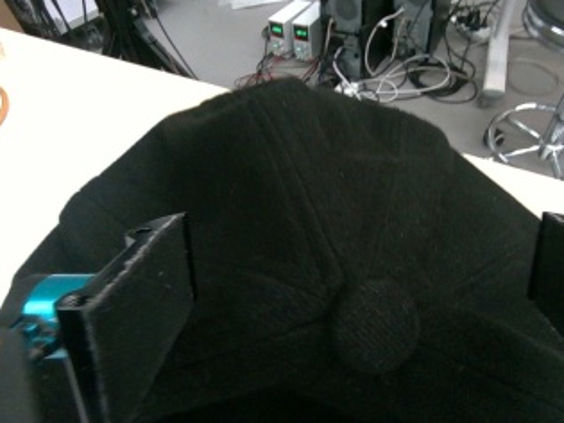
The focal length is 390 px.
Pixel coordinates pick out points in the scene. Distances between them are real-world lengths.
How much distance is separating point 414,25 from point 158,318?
1.553 m

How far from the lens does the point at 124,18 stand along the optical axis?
3.908ft

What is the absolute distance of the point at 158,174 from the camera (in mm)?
166

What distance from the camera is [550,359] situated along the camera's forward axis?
0.081m

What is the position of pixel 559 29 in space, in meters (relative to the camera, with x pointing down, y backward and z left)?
(-0.323, -0.639, -0.491)

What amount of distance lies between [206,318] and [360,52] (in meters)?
1.434

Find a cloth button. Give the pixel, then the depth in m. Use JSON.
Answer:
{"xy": [371, 323], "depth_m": 0.078}

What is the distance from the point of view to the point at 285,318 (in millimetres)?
86

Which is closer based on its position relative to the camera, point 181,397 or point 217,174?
point 181,397

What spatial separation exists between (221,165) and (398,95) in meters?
1.373

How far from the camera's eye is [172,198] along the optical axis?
148mm

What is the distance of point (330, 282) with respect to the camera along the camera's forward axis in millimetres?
86

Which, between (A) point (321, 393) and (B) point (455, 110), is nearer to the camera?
(A) point (321, 393)

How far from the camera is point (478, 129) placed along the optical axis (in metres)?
1.197

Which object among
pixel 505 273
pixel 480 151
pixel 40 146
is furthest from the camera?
pixel 480 151

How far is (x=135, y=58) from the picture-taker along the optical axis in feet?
4.130

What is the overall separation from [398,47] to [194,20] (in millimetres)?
1078

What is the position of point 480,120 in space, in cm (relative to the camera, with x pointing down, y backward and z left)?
(-30.0, -122.5, -65.6)
